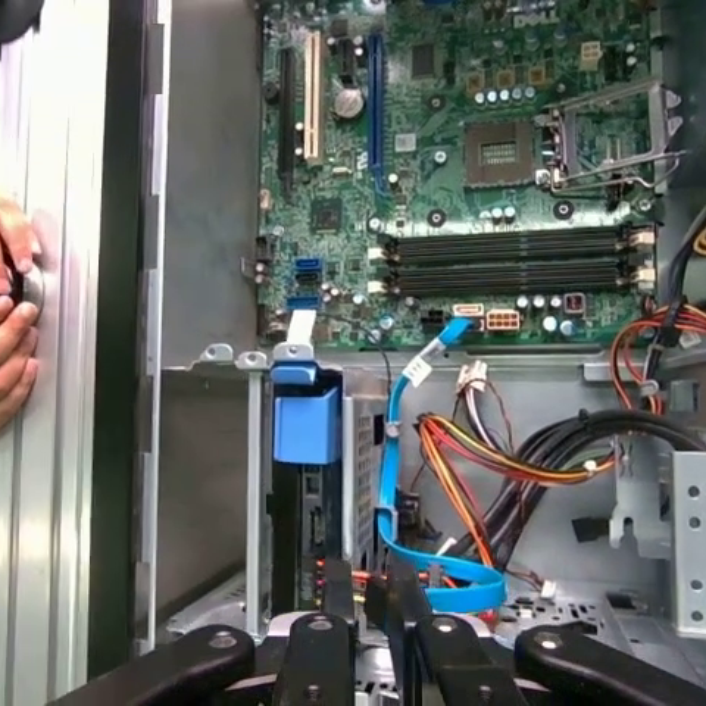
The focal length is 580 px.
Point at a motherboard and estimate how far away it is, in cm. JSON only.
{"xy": [462, 165], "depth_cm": 36.5}
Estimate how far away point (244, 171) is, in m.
0.39
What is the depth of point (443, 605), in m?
0.19
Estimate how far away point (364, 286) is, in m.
0.38
